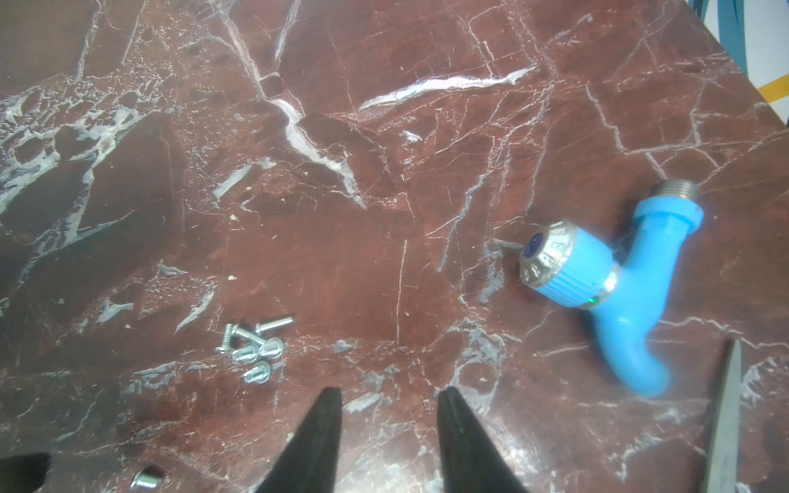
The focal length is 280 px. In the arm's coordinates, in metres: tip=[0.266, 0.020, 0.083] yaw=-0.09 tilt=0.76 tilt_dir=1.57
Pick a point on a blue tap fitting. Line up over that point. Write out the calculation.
Blue tap fitting: pixel (571, 269)
Where the gripper would land: (400, 372)
Error right in the picture ≈ 0.085 m
Error up in the picture ≈ 0.049 m
Picture right, in the arm's axes = (cos(yaw), sin(yaw)) = (cos(-0.09), sin(-0.09)) = (0.996, -0.090)
Picture up, in the arm's axes = (-sin(yaw), cos(yaw)) = (0.090, 0.996)
Move = error right × picture right + error up × picture up = 0.085 × (0.996, -0.090) + 0.049 × (0.090, 0.996) = (0.089, 0.041) m
Goal = tip + move = (0.266, 0.020) + (0.089, 0.041) = (0.355, 0.061) m
Length of the move = √(0.089² + 0.041²) = 0.098 m
Lined up before moving (within 0.02 m)? 0.098 ≥ 0.02, so no
